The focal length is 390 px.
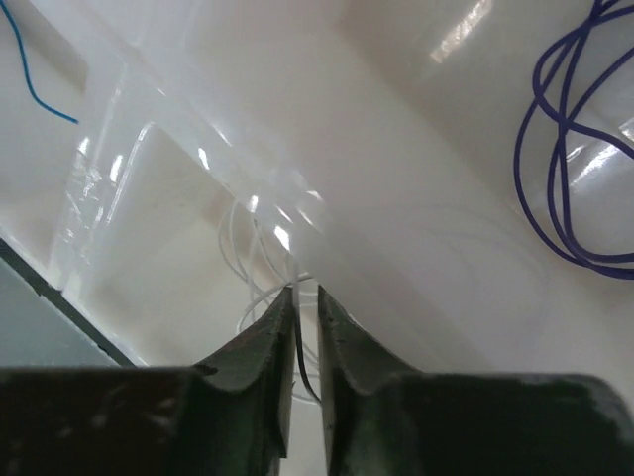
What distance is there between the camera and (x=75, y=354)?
0.39m

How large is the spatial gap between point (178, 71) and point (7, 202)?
0.11 m

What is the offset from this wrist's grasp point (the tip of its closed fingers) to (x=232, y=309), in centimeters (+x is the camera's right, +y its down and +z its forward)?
(-3.4, 1.1, 2.5)

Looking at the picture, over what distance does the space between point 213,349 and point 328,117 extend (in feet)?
0.34

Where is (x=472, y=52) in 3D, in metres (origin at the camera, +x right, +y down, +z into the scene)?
(0.049, -0.060, 0.122)

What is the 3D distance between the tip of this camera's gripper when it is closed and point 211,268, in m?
0.06

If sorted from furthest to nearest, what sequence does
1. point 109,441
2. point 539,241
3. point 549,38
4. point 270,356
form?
point 539,241
point 549,38
point 270,356
point 109,441

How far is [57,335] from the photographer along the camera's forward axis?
38.6 cm

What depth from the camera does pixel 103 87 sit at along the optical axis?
0.290 feet

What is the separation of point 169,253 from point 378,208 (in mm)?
93

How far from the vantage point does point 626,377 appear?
0.511 feet

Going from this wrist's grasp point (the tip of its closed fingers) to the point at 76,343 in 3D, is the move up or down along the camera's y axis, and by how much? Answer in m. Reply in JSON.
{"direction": "down", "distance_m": 0.079}

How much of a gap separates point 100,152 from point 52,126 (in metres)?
0.11

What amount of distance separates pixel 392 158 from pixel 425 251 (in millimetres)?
41

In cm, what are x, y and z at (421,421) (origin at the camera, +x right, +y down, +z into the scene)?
(0.8, 1.5, 3.1)

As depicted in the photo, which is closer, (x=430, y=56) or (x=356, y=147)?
(x=430, y=56)

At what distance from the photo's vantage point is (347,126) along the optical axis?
0.477 feet

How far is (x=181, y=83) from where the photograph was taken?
0.08 metres

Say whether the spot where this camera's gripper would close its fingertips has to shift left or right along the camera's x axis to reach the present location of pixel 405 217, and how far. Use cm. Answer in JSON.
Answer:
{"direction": "right", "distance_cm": 3.9}

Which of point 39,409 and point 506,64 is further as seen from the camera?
point 506,64

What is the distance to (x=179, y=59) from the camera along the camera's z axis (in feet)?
0.27

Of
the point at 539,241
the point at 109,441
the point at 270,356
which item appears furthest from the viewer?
the point at 539,241

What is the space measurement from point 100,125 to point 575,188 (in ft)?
0.47

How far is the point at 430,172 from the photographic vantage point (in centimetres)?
14.4

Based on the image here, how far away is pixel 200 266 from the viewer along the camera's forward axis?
177 mm

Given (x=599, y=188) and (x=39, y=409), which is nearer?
(x=39, y=409)

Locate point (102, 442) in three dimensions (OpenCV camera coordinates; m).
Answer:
(-0.017, 0.016, 0.030)
